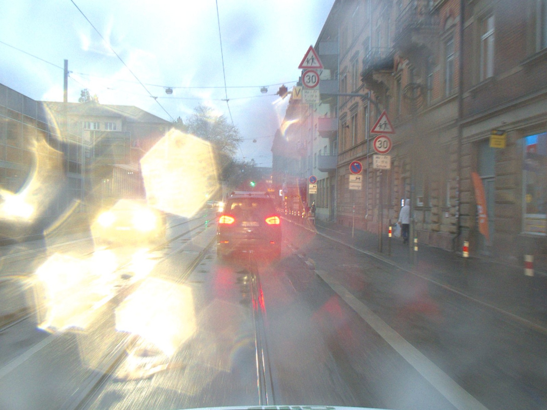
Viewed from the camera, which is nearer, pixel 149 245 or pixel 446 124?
pixel 446 124

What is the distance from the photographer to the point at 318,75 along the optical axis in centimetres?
1796

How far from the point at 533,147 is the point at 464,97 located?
12.7 ft

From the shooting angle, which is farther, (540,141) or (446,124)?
(446,124)

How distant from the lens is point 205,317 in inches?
292

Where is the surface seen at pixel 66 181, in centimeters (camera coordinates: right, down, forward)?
(-1448, -156, 3832)

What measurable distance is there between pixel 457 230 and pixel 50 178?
27466 mm

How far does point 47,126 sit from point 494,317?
1329 inches

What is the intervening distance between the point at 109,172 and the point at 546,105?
126ft

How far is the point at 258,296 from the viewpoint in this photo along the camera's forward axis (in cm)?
1468

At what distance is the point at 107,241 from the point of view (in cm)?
1973

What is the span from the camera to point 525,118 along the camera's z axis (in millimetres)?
13962

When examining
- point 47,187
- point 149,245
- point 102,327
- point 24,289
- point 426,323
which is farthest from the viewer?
point 47,187

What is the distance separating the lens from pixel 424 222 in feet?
71.1

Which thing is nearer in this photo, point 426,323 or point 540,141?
point 426,323

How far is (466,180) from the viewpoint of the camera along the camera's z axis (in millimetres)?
17608

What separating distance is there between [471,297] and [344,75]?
9.81 m

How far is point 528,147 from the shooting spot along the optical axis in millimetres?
14299

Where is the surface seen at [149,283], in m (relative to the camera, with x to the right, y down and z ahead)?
(-2.31, 1.39, 10.24)

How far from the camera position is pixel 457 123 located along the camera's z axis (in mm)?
18052

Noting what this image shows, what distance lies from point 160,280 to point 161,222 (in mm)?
10013

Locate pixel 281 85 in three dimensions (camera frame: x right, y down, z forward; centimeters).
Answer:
(26, -371, 1793)

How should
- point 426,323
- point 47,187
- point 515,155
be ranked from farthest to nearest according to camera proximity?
point 47,187
point 515,155
point 426,323
